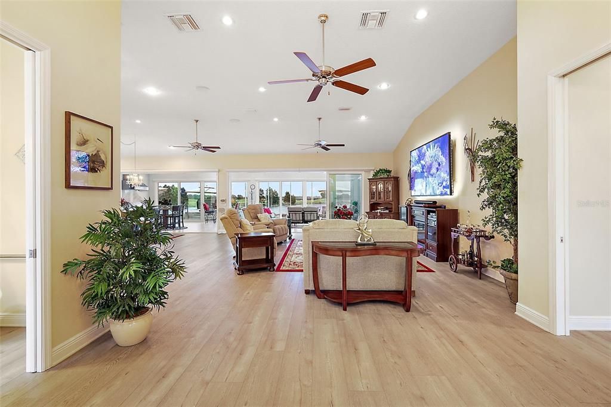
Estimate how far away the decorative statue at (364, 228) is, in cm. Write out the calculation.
Opposite edges: (364, 213), (365, 244)
Physical size ~ 35.9 cm
Size in the image = sqrt((365 - 364)**2 + (244 - 213)**2) = 31 px
Focal length ~ 280 px
Distance = focal length * physical size / size in the image = 280 * 35.9 / 31 = 324.3 cm
